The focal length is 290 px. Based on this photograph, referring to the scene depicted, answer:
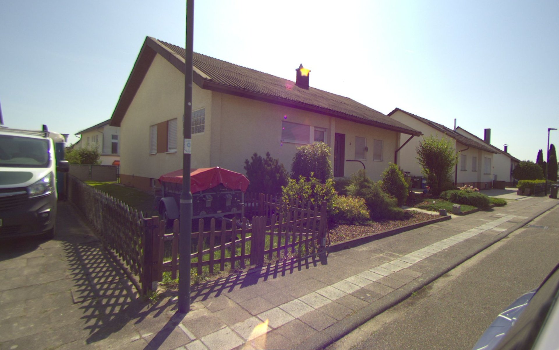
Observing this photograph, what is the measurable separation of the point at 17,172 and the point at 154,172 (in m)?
8.20

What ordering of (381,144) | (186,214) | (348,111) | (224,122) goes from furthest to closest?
(381,144) > (348,111) > (224,122) > (186,214)

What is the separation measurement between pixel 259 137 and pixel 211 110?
2.07m

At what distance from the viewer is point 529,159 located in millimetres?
37766

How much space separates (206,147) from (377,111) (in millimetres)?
13026

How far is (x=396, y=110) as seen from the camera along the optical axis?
2775 cm

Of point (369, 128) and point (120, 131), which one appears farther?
point (120, 131)

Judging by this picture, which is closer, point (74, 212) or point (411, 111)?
point (74, 212)

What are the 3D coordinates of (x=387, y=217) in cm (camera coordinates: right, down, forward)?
(316, 124, 816)

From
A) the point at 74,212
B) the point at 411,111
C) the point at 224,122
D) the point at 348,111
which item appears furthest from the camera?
the point at 411,111

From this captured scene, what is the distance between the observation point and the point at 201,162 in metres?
9.42

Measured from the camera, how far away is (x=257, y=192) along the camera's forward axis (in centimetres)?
781

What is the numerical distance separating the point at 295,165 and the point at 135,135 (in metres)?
10.4

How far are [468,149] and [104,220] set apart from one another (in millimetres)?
28943

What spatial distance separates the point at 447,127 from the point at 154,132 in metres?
28.1

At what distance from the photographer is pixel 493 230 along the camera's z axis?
24.6 ft

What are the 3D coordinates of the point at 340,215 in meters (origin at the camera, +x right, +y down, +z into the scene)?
(1.71, 1.13, 7.62)

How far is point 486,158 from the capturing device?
29.2 metres

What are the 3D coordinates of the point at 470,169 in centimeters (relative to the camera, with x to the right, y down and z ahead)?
(1785, -21, 2650)

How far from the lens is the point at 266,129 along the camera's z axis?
412 inches

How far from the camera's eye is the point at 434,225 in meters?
7.88

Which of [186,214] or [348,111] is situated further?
[348,111]

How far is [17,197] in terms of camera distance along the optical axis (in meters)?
4.61
